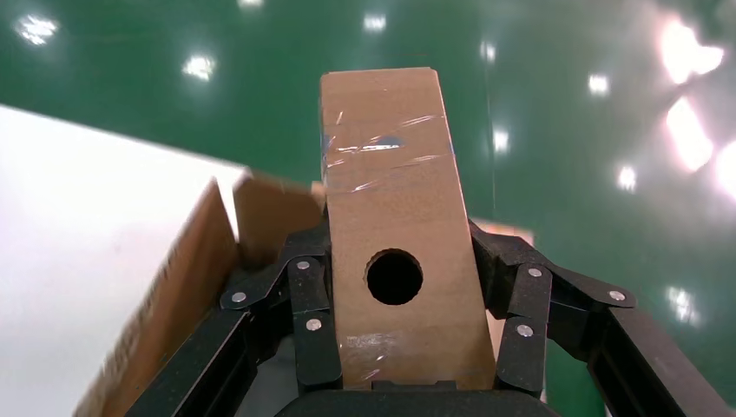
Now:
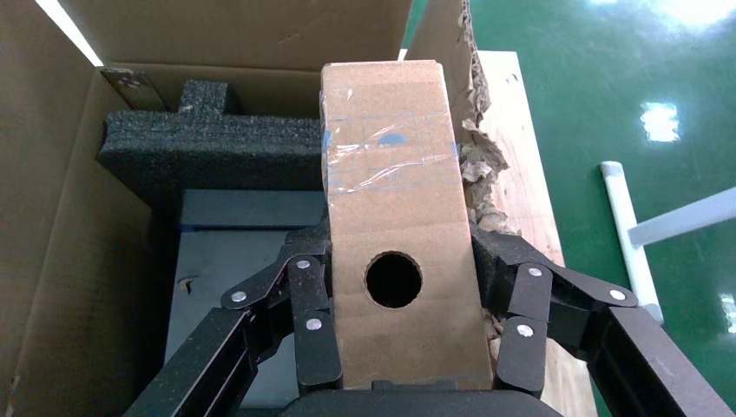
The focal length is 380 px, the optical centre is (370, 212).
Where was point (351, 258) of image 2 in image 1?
moved
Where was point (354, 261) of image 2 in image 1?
moved
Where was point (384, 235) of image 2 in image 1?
moved
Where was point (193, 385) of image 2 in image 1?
on the gripper
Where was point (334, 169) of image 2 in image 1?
moved
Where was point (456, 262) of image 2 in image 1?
moved
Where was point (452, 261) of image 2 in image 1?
moved
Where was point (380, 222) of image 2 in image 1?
moved
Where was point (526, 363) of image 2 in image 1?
on the gripper
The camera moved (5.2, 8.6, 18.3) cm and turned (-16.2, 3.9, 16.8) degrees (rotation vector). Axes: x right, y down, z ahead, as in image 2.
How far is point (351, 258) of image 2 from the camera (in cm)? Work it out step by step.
Match in image 1: it moved, so can't triangulate
Estimated depth ≈ 12.9 cm
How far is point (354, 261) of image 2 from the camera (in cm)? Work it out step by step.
Match in image 1: it moved, so can't triangulate
Estimated depth ≈ 12.8 cm
